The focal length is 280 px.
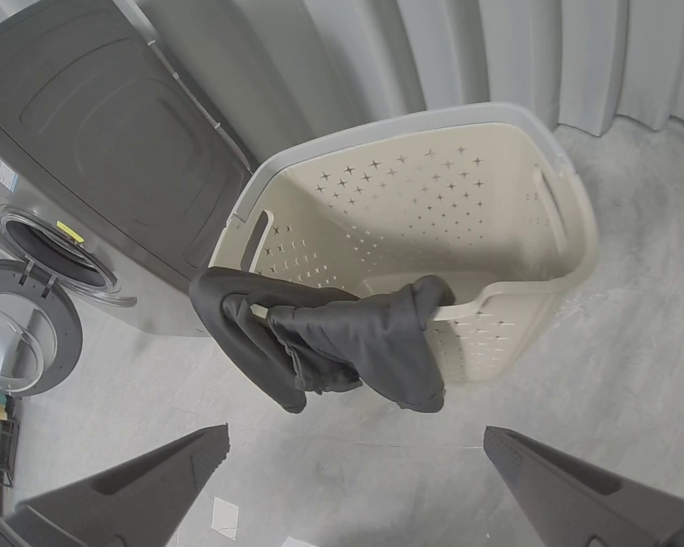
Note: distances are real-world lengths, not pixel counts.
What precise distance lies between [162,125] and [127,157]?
115 mm

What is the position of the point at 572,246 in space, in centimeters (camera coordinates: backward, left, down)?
(-18.1, -18.6, -2.5)

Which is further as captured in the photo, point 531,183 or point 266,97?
point 266,97

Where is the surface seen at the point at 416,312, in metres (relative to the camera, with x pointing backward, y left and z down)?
(-0.207, -0.057, 0.030)

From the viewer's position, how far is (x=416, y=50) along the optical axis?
57.1 cm

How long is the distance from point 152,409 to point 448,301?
95.4 centimetres

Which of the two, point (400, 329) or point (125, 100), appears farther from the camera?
point (125, 100)

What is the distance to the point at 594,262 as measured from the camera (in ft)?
0.46

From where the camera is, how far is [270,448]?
518 mm

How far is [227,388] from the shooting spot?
64.7 cm

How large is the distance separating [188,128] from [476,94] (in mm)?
705

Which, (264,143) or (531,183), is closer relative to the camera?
(531,183)

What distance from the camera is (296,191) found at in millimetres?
439

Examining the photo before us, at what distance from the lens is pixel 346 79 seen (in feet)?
2.21

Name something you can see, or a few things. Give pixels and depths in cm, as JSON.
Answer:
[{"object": "garment", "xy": [329, 341], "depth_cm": 26.1}]

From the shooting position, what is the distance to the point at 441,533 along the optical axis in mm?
318

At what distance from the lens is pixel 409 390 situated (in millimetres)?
287

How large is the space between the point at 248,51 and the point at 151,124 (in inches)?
13.82
